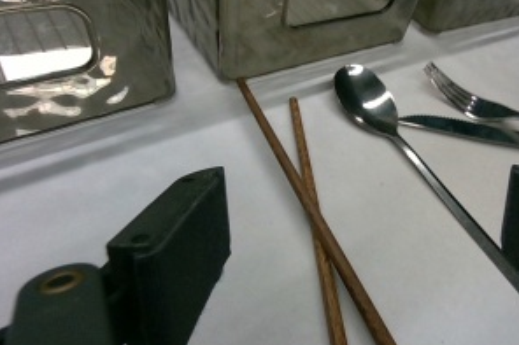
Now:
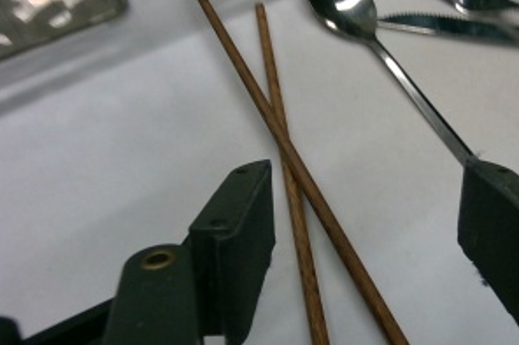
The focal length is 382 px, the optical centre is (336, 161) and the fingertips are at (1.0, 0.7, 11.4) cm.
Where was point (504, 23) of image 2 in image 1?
[507, 128]
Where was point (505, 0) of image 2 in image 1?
[507, 109]
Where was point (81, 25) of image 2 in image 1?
[131, 105]
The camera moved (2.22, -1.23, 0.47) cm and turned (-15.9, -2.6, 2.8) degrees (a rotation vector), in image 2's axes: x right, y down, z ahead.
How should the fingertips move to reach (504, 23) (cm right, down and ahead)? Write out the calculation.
In image 1: (507, 128)
Lens distortion: small
Corrected for the turn = (507, 128) rotated by (15.9, 2.6, -2.8) degrees = (537, 4)
Parallax in x = 537 − 504 = 33 px
Pixels from centre = 537 − 336 = 201 px
Depth = (focal length × move right − pixels from centre × move ahead) ÷ parallax = (382 × 2.22 − 201 × 0.47) ÷ 33 = (848.04 − 94.47) ÷ 33 = 753.57 ÷ 33 = 22.8 cm
Right of the camera = (x − centre x) × depth ÷ focal length = (504 − 336) × 22.8 ÷ 382 = 10.0 cm
Down from the camera = (y − centre y) × depth ÷ focal length = (23 − 161) × 22.8 ÷ 382 = -8.2 cm
From the fingertips = (right, down, depth) − fingertips = (10.0, -8.2, 22.8) − (1.0, 0.7, 11.4) = (9.0, -8.9, 11.4) cm
Between the fingers? no
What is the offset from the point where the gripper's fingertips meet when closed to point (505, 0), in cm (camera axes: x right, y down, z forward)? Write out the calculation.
In image 1: (507, 109)
Lens distortion: small
Corrected for the turn = (507, 109) rotated by (15.9, 2.6, -2.8) degrees = (538, -19)
Parallax in x = 538 − 505 = 33 px
Pixels from centre = 538 − 336 = 202 px
Depth = (focal length × move right − pixels from centre × move ahead) ÷ parallax = (382 × 2.22 − 202 × 0.47) ÷ 33 = (848.04 − 94.94) ÷ 33 = 753.1 ÷ 33 = 22.8 cm
Right of the camera = (x − centre x) × depth ÷ focal length = (505 − 336) × 22.8 ÷ 382 = 10.1 cm
Down from the camera = (y − centre y) × depth ÷ focal length = (0 − 161) × 22.8 ÷ 382 = -9.6 cm
From the fingertips = (right, down, depth) − fingertips = (10.1, -9.6, 22.8) − (1.0, 0.7, 11.4) = (9.1, -10.3, 11.4) cm
Between the fingers? no
